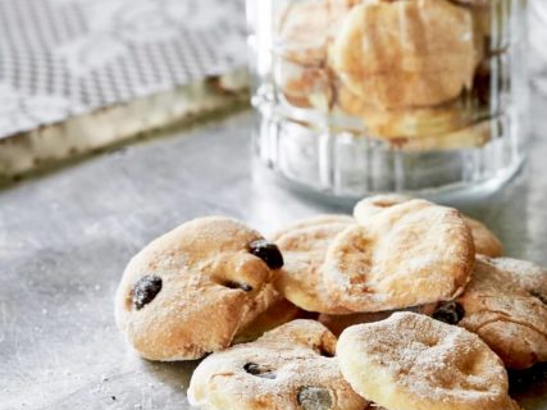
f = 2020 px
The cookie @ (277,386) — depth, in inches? Approx. 23.9 inches
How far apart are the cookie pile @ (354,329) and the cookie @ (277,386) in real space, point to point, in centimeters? Approx. 2.9 centimeters
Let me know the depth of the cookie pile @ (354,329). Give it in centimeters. Approx. 61.0 centimeters
